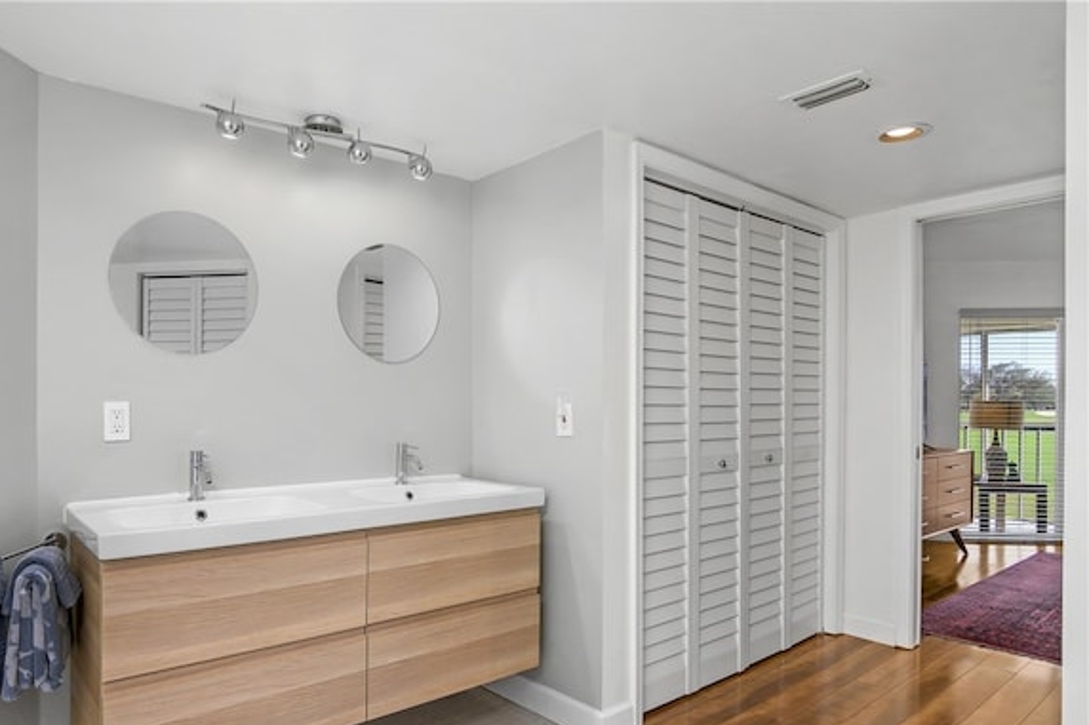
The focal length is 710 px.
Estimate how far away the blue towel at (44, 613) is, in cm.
181.8
